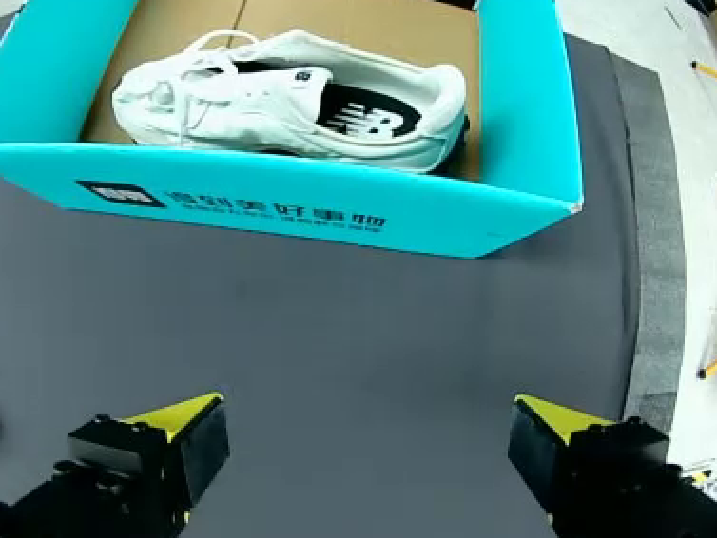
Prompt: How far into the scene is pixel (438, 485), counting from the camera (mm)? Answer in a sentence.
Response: Pixel (438, 485) sits 305 mm from the camera.

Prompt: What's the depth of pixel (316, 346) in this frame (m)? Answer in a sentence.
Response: From where the picture was taken, pixel (316, 346) is about 0.315 m away.

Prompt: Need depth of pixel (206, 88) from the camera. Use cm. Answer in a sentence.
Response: Relative to the camera, pixel (206, 88) sits at a depth of 24.1 cm.

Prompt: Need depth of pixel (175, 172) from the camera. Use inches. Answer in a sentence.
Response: From the viewpoint of this photo, pixel (175, 172) is 7.5 in away.

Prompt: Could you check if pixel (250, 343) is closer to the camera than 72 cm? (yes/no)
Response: yes

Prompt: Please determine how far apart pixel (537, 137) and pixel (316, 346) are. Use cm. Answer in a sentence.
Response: As the crow flies, pixel (537, 137) to pixel (316, 346) is 22.5 cm.

